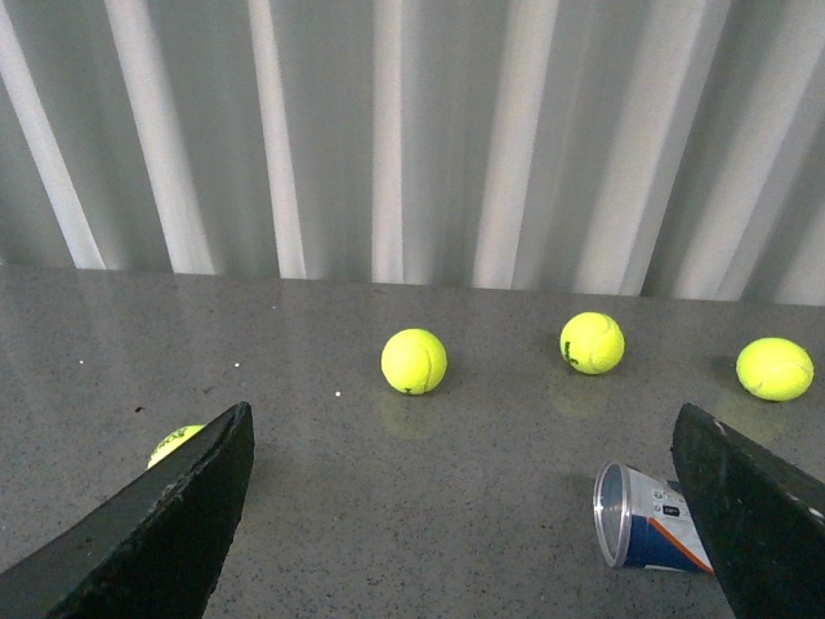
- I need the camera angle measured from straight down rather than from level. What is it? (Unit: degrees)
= 60
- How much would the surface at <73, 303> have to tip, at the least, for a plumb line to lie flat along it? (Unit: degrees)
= 90
